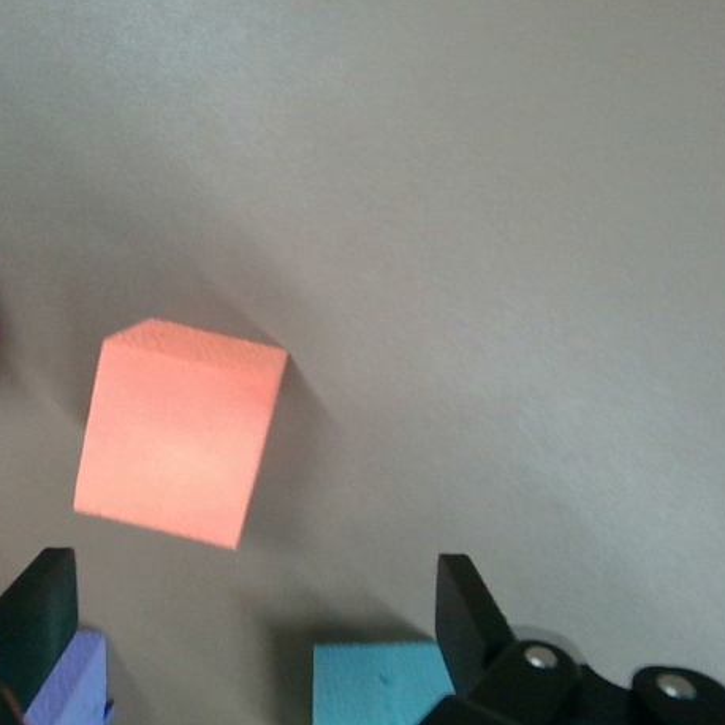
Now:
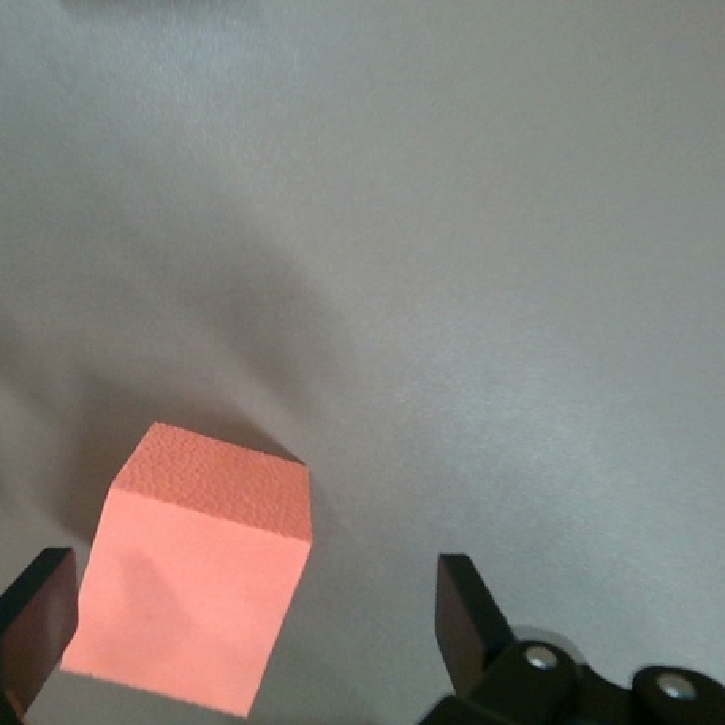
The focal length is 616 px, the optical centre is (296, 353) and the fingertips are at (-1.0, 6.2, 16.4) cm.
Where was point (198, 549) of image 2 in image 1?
[180, 391]
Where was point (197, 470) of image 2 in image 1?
[182, 341]
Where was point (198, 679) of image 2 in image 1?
[190, 513]
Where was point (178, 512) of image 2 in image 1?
[161, 357]
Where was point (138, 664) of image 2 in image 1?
[138, 501]
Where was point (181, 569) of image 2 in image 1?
[167, 410]
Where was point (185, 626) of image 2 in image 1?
[175, 464]
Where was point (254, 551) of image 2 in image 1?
[228, 391]
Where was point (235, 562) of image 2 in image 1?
[213, 401]
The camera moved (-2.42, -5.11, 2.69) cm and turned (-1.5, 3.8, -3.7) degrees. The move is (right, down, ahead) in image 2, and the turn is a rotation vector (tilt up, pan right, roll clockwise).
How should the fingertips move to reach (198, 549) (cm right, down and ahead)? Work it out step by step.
Match in image 1: (180, 391)
Lens distortion: small
Corrected for the turn = (180, 391) rotated by (1.5, -3.8, 3.7) degrees = (136, 366)
Shift in y = 366 - 549 = -183 px
Pixels from centre = 366 - 353 = 13 px
Depth = (focal length × move down - pixels from centre × move ahead) / shift = (616 × (-5.11) - 13 × 2.69) / (-183) = (-3147.76 - 34.97) / (-183) = -3182.73 / (-183) = 17.4 cm
Right of the camera = (x - centre x) × depth / focal length = (198 - 296) × 17.4 / 616 = -2.8 cm
Down from the camera = (y - centre y) × depth / focal length = (549 - 353) × 17.4 / 616 = 5.5 cm
Offset = (right, down, depth) - fingertips = (-2.8, 5.5, 17.4) - (-1.0, 6.2, 16.4) = (-1.8, -0.7, 1.0) cm
Between the fingers? maybe
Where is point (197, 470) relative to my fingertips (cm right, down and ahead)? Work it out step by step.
Match in image 1: (182, 341)
Lens distortion: small
Corrected for the turn = (182, 341) rotated by (1.5, -3.8, 3.7) degrees = (141, 316)
Shift in y = 316 - 470 = -154 px
Pixels from centre = 316 - 353 = -37 px
Depth = (focal length × move down - pixels from centre × move ahead) / shift = (616 × (-5.11) - (-37) × 2.69) / (-154) = (-3147.76 - (-99.53)) / (-154) = -3048.23 / (-154) = 19.8 cm
Right of the camera = (x - centre x) × depth / focal length = (197 - 296) × 19.8 / 616 = -3.2 cm
Down from the camera = (y - centre y) × depth / focal length = (470 - 353) × 19.8 / 616 = 3.8 cm
Offset = (right, down, depth) - fingertips = (-3.2, 3.8, 19.8) - (-1.0, 6.2, 16.4) = (-2.2, -2.4, 3.4) cm
Between the fingers? no
